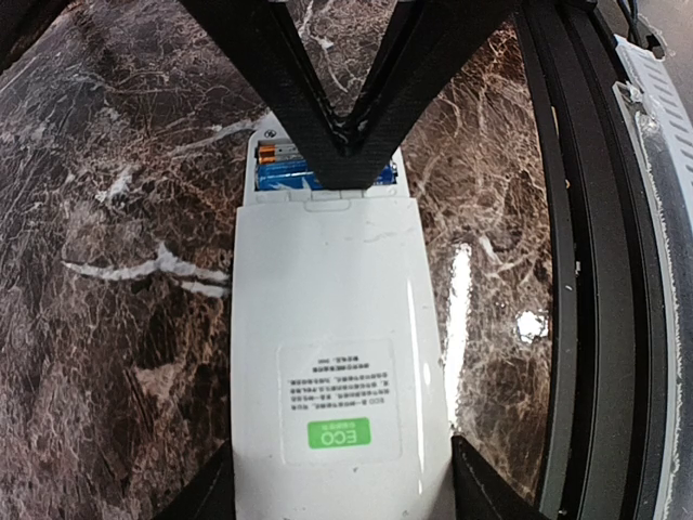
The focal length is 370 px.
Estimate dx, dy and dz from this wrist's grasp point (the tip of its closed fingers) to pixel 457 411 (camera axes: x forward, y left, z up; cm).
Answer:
(0.9, -3.4, 0.9)

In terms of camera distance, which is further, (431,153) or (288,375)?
(431,153)

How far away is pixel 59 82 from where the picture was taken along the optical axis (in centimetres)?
15.8

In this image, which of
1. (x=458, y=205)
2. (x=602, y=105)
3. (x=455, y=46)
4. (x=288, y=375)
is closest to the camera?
(x=455, y=46)

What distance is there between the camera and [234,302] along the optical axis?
9.6 centimetres

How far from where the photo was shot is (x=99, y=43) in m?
0.170

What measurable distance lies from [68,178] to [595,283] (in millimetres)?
220

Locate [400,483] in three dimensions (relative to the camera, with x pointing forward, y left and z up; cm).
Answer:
(7.6, -1.5, -5.2)

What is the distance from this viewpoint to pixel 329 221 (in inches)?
4.11

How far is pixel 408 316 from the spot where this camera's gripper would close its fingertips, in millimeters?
43

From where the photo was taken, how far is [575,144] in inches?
5.45

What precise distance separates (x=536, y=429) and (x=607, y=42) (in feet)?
0.819

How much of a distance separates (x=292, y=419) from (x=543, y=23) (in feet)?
0.824

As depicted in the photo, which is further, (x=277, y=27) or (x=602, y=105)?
(x=602, y=105)

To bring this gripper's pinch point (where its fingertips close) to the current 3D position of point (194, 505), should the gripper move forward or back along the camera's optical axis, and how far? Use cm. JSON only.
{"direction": "back", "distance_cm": 2.8}

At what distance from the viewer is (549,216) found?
126 mm

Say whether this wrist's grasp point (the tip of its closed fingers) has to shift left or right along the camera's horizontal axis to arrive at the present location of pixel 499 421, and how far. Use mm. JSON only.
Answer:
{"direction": "right", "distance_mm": 48}

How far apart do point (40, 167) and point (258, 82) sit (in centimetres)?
14.3

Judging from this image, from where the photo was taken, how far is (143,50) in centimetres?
16.3

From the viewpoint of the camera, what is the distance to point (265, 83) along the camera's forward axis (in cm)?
7.1

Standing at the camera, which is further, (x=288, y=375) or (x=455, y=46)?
(x=288, y=375)

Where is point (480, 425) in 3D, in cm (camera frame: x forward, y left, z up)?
(10.0, -4.3, -5.0)

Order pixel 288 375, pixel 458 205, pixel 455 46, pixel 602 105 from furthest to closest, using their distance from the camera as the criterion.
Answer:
pixel 602 105 → pixel 458 205 → pixel 288 375 → pixel 455 46

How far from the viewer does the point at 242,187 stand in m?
0.129

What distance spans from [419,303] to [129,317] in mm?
93

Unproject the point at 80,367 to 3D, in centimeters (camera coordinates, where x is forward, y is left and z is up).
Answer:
(10.4, 8.9, -3.7)
